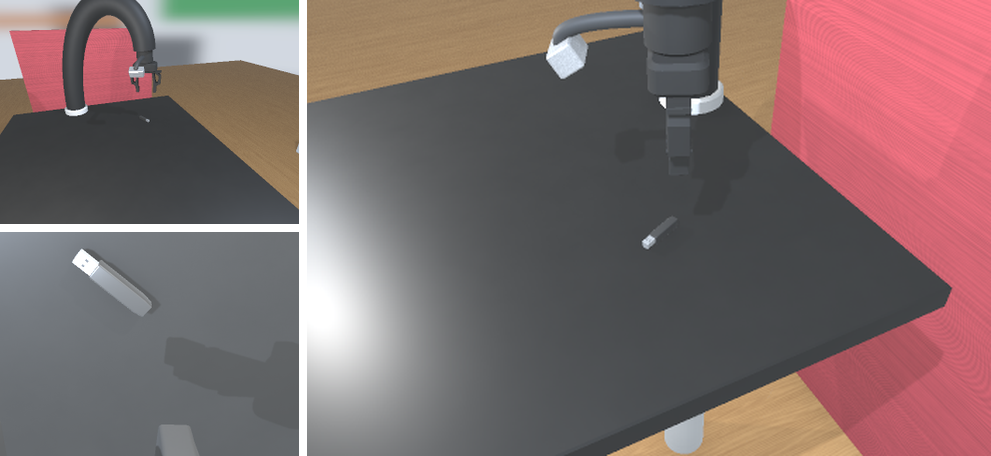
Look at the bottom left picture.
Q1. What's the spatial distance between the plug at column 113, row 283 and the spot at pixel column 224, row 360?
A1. 91mm

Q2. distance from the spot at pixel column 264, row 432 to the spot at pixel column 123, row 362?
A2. 120mm

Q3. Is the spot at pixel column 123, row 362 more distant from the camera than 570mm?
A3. No

